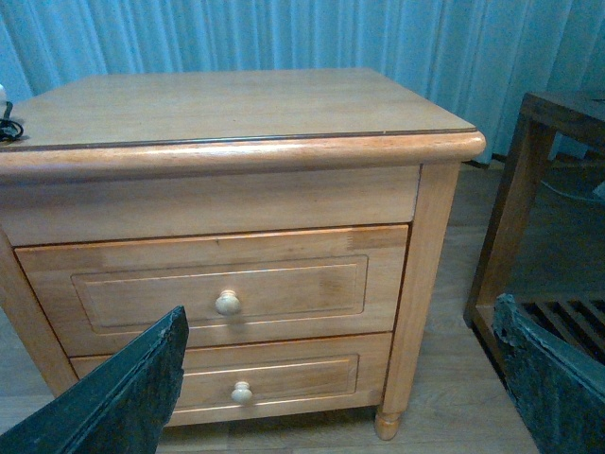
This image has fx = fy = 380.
Operator: How far from the camera would you say the spot at pixel 371,184 is (cm)? Roughly is fine.
Robot: 34cm from the camera.
Operator: What's the range from the camera to the spot at pixel 493,79 (cm)? Roughly is fine.
Robot: The camera is 139cm from the spot at pixel 493,79.
Operator: depth check: the spot at pixel 419,42 vs the spot at pixel 271,217, which is farther
Robot: The farther one is the spot at pixel 419,42.
Operator: So how far away from us is the spot at pixel 37,330 in this picture (cm)? Roughly is fine.
Robot: Roughly 39cm from the viewpoint.
